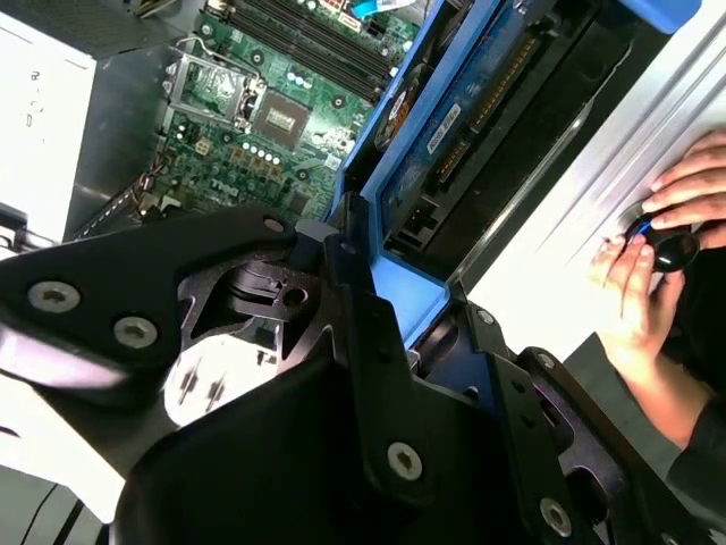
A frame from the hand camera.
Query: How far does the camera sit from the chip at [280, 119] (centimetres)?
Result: roughly 39.2 cm
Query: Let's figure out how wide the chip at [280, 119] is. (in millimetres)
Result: roughly 41 mm
